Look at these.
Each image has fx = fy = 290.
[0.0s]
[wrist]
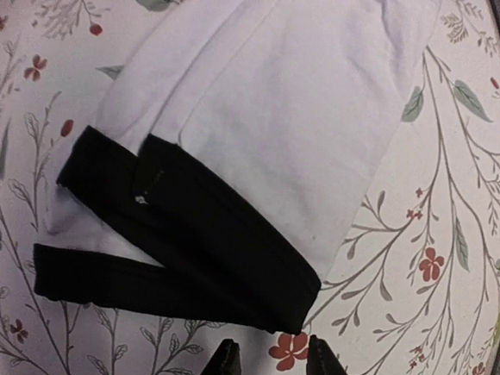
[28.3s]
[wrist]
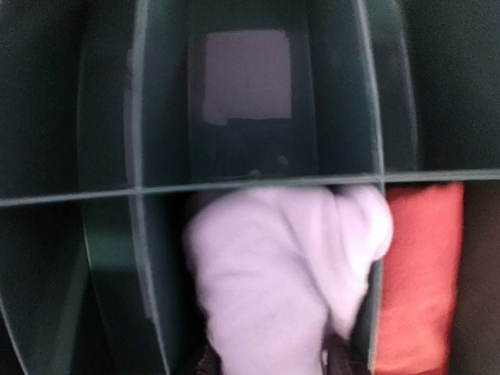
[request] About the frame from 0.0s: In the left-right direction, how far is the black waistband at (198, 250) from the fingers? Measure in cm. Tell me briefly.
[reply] Looks like 2.6 cm left.
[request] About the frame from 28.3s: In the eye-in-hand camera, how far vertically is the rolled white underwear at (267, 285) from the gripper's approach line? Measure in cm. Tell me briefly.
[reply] Should be 4.1 cm up.
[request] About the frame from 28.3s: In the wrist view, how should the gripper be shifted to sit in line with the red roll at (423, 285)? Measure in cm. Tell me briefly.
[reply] Adjust 5.5 cm right and 1.8 cm up.
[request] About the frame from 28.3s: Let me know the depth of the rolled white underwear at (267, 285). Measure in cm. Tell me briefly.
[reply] Roughly 6.6 cm from the viewpoint.
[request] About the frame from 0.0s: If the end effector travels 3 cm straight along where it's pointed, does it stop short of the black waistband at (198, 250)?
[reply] No.
